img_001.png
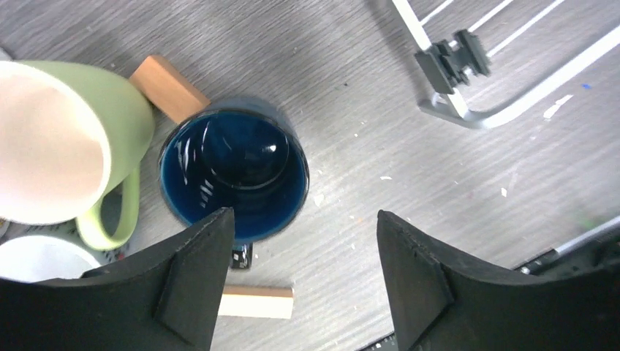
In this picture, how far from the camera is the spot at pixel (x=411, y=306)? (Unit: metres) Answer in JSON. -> {"answer_m": 0.101}
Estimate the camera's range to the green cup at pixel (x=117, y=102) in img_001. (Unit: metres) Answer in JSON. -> {"answer_m": 0.182}
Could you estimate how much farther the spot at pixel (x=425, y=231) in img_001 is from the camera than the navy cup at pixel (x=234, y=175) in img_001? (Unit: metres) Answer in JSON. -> {"answer_m": 0.054}
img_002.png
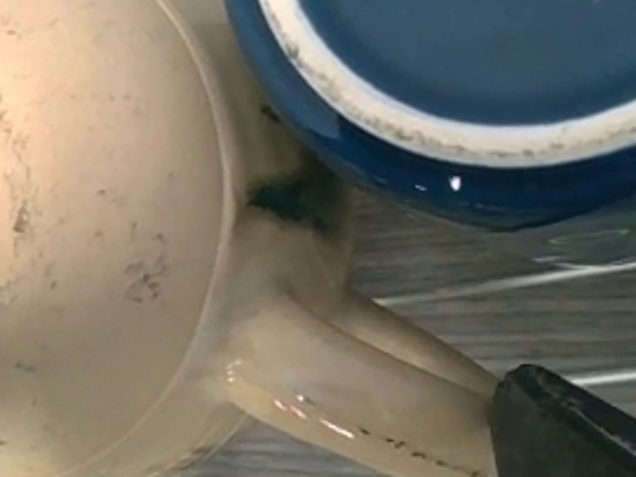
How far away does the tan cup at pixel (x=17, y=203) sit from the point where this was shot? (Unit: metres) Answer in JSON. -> {"answer_m": 0.138}
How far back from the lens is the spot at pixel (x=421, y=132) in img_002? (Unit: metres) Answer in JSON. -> {"answer_m": 0.123}
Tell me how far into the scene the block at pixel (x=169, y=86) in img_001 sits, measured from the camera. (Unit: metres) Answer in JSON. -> {"answer_m": 0.223}
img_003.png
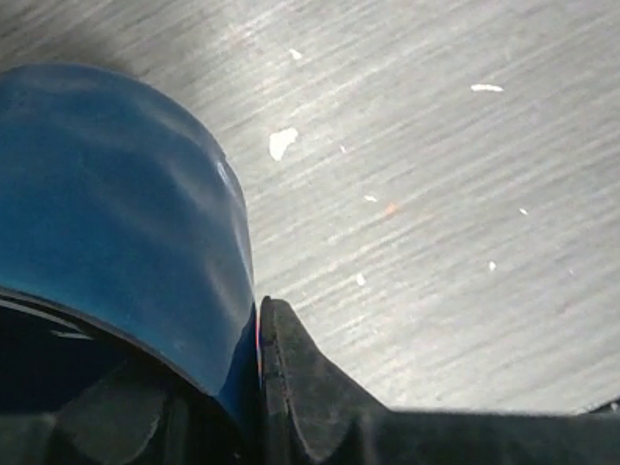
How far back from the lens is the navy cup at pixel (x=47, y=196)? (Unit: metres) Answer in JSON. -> {"answer_m": 0.094}
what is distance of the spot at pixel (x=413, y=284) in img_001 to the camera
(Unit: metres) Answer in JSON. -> {"answer_m": 0.098}
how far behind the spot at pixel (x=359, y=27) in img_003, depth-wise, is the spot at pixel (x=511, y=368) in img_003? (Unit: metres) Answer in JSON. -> {"answer_m": 0.097}
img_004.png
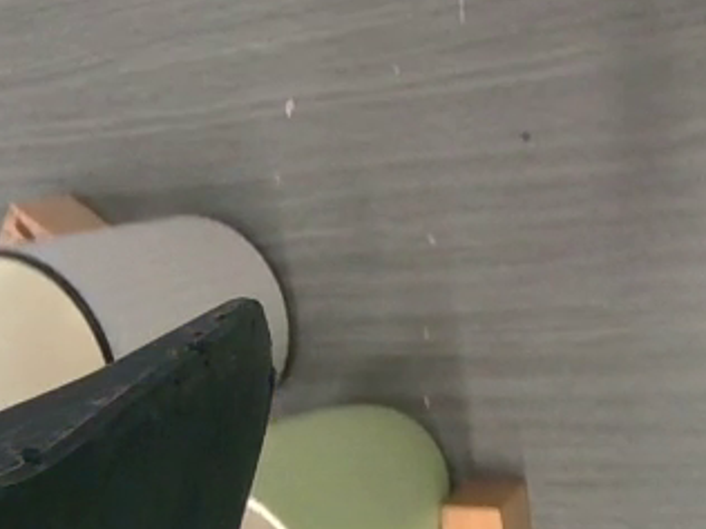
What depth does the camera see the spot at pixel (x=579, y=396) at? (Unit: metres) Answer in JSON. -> {"answer_m": 0.339}
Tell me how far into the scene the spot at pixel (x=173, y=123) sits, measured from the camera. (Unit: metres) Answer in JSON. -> {"answer_m": 0.411}
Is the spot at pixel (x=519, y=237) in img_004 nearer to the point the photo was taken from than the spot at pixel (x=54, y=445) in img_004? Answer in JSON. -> {"answer": false}
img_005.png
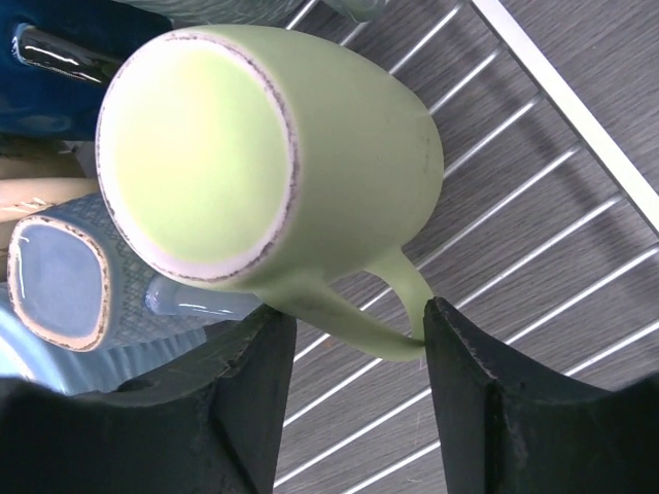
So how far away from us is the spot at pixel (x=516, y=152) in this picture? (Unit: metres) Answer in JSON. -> {"answer_m": 0.206}
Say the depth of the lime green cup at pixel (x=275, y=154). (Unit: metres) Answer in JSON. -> {"answer_m": 0.097}
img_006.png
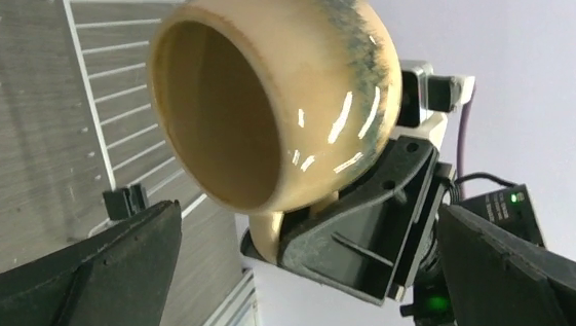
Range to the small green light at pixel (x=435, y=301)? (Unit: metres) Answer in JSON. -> {"answer_m": 0.342}
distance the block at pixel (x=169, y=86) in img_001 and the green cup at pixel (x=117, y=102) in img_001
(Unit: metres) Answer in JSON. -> {"answer_m": 0.047}
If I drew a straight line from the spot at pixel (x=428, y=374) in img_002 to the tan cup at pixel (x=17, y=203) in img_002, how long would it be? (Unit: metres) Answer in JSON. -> {"answer_m": 0.066}
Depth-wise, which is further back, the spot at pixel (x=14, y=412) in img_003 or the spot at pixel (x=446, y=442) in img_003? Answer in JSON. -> {"answer": "spot at pixel (x=14, y=412) in img_003"}
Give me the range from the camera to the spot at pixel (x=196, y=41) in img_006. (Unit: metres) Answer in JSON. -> {"answer_m": 0.189}
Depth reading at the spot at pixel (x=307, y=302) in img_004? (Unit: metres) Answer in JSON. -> {"answer_m": 0.393}
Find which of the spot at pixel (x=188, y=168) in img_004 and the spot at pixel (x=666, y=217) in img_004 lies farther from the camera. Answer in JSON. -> {"answer": "spot at pixel (x=188, y=168) in img_004"}
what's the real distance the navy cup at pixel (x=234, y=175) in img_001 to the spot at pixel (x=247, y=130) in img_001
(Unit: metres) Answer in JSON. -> {"answer_m": 0.039}
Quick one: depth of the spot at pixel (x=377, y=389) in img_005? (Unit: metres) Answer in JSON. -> {"answer_m": 0.251}
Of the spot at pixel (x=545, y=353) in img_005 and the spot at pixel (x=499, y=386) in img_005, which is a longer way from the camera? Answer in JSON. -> {"answer": "spot at pixel (x=545, y=353) in img_005"}
